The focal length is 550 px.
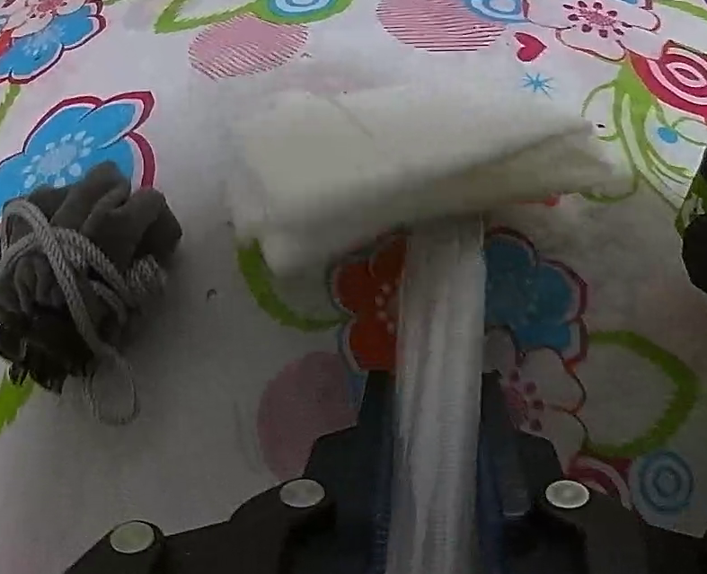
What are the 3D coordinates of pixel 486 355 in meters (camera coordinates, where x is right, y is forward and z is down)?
(0.034, 0.138, 0.018)

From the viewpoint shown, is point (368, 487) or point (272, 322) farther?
point (272, 322)

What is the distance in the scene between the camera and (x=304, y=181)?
0.390 ft

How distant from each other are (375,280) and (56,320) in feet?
0.28

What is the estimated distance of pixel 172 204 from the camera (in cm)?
17.4

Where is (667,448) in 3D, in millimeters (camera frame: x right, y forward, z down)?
(77, 119, 42)

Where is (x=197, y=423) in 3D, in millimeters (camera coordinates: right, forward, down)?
(-40, 134, 35)

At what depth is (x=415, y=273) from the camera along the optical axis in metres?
0.12

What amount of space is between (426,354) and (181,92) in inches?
6.16

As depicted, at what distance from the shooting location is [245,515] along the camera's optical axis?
7.7cm

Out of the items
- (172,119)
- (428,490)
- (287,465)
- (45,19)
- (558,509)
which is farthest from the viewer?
(45,19)

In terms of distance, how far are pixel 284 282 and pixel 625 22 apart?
0.675 ft

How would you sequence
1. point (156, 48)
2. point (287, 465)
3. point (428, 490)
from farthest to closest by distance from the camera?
point (156, 48) → point (287, 465) → point (428, 490)

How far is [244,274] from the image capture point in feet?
0.52

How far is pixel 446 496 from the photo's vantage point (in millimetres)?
98

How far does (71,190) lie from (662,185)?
184mm

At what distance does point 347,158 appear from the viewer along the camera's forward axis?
0.12 meters

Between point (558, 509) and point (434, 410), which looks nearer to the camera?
point (558, 509)

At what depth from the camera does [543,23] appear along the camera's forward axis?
221 millimetres

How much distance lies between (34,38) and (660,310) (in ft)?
1.08

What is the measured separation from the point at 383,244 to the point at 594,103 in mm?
104

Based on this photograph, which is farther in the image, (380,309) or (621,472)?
(380,309)

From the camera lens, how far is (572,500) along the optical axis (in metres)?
0.07
